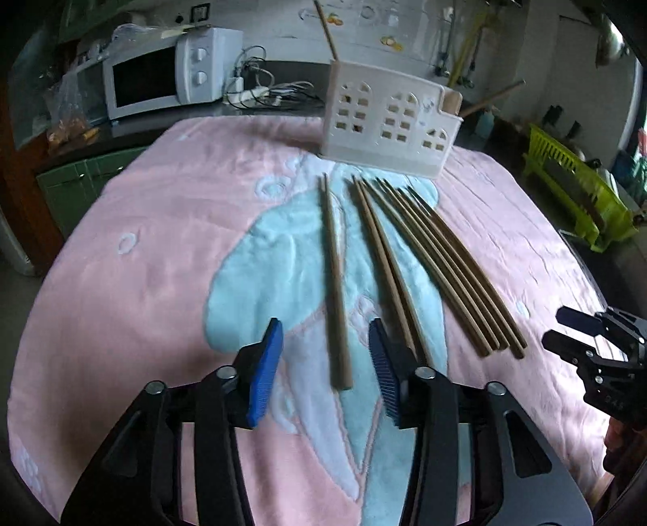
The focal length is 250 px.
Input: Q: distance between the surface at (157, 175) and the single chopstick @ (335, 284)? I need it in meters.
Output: about 0.273 m
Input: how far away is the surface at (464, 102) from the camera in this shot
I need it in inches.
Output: about 33.4 in
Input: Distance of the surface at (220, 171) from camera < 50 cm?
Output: yes
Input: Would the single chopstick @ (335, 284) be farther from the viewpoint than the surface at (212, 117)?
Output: no
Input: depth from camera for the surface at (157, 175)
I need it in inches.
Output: about 10.2 in
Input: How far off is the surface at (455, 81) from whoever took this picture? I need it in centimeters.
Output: about 77.6 cm
